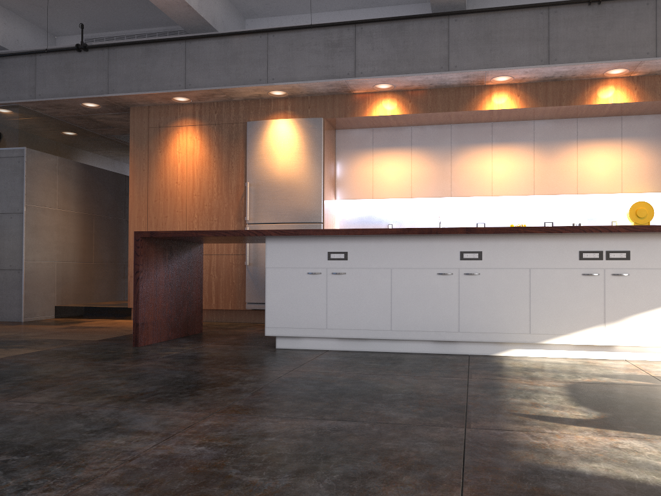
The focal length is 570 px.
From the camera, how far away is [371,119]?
679 cm

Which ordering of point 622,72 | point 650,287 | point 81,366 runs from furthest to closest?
1. point 622,72
2. point 650,287
3. point 81,366

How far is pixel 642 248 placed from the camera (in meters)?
4.07

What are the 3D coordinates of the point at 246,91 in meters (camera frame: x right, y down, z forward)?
(-1.26, -1.96, 6.63)

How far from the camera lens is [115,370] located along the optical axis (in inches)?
143

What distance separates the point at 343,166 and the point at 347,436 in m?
5.40

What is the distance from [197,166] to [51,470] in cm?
566

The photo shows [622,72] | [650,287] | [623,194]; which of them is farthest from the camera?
[623,194]

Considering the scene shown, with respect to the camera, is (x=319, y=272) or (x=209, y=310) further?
(x=209, y=310)

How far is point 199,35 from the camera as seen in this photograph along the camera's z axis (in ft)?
21.2

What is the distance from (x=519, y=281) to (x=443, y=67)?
2.82 meters

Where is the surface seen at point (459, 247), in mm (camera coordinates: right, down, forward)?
(792, -97, 4337)

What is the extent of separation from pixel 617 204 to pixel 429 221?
224cm

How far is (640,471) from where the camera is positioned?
1.82 meters

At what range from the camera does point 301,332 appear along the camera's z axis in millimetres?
4581

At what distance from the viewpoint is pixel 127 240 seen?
9.11 meters

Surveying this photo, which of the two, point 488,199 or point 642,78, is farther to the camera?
point 488,199

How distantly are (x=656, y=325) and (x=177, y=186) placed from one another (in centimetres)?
551

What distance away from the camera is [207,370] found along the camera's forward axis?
3.64 meters

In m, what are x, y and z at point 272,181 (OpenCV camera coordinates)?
(-0.99, -0.94, 6.81)

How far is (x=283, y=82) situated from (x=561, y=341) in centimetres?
408

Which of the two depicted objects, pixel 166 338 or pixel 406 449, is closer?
pixel 406 449

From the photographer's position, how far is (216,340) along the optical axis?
518 centimetres
